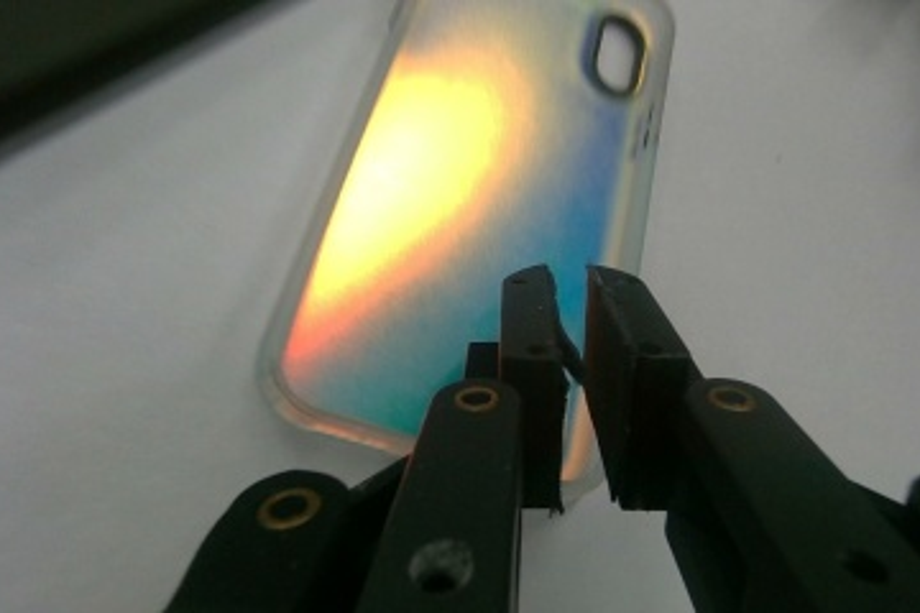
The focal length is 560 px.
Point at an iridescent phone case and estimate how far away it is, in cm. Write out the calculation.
Location: (489, 185)
Edge pixels: (341, 158), (624, 270)
Span in pixels = sqrt((624 - 341)^2 + (270 - 158)^2) = 304 px
True span: about 7.5 cm
Depth = focal length * true span / span in pixels = 560 * 7.5 / 304 = 13.8 cm
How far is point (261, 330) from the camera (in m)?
0.106
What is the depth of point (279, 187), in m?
0.115
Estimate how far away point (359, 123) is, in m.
0.126
